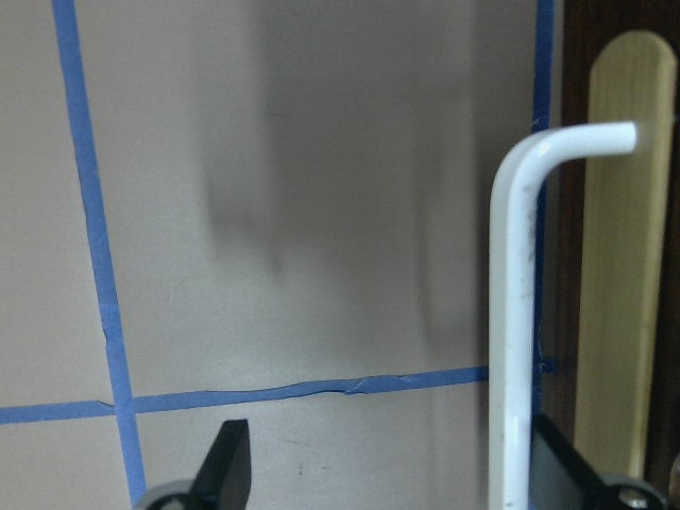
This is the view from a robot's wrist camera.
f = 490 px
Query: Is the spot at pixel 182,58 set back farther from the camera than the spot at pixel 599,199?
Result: yes
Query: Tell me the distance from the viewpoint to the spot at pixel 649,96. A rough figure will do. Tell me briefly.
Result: Looks like 151 millimeters.
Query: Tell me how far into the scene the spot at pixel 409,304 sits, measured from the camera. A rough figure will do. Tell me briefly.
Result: 289 millimeters from the camera.
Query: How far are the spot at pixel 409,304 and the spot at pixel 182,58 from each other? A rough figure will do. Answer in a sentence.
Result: I'd say 179 millimeters.
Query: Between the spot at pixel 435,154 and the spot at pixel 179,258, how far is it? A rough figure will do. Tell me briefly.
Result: Just about 151 millimeters.
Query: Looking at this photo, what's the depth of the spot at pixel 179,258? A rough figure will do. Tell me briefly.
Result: Maybe 268 millimeters.
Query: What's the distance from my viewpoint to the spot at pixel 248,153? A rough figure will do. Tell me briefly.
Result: Roughly 260 millimeters.
